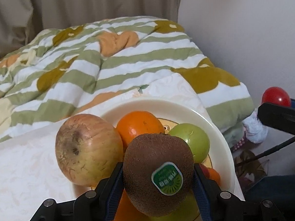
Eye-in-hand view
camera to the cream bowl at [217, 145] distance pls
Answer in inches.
Looks like 7.3 inches.
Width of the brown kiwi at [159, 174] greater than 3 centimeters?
Yep
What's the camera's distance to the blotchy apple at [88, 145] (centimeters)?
Looks like 11.2 centimeters.
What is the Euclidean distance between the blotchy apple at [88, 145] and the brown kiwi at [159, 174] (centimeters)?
About 6.4 centimeters, straight-line.
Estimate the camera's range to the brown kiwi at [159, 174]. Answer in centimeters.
It's about 8.6 centimeters away.
